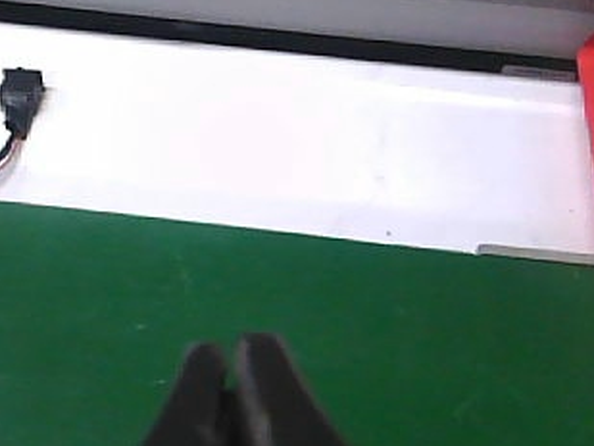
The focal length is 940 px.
From the lens, pixel 300,116 is about 50.2 cm away.
The green belt seen at 2,350 is at a depth of 33.1 cm.
From where the picture was taken, pixel 258,93 is about 51.0 cm away.
